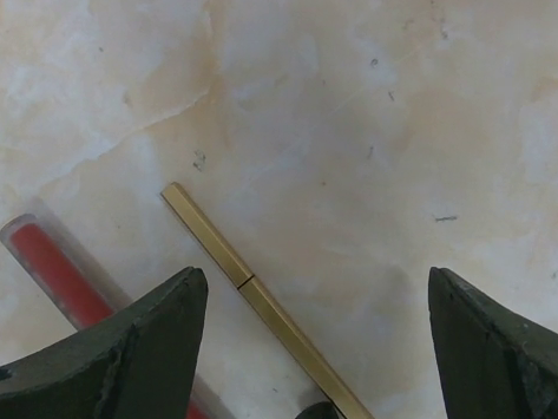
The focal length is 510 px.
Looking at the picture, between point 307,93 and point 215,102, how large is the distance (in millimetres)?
31

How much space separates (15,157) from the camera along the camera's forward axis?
0.180 m

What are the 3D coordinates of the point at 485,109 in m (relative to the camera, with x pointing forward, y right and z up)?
(0.161, 0.067, 0.033)

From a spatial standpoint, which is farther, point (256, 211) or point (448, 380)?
point (256, 211)

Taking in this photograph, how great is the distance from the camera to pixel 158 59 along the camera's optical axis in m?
0.173

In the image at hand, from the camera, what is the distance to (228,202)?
17.2cm

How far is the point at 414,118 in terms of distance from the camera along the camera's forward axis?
16.4 centimetres

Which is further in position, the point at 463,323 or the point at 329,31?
the point at 329,31

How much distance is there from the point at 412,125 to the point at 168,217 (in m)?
0.087

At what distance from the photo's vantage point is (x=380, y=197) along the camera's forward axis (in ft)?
0.544

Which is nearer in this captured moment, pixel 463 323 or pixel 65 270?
pixel 463 323

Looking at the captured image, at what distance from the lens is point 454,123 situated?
16.2 cm

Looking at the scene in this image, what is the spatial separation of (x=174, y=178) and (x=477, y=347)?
0.112 m

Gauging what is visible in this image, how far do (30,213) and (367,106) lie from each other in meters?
0.120

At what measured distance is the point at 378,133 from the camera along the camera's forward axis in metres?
0.165

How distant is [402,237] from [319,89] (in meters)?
0.056

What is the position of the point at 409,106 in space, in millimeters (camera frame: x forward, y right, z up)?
(164, 43, 34)

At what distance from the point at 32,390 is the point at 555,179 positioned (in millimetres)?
156

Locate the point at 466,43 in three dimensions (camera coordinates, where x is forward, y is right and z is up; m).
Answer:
(0.161, 0.061, 0.054)

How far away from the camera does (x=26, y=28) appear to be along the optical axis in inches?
7.03

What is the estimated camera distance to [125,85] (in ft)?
0.574
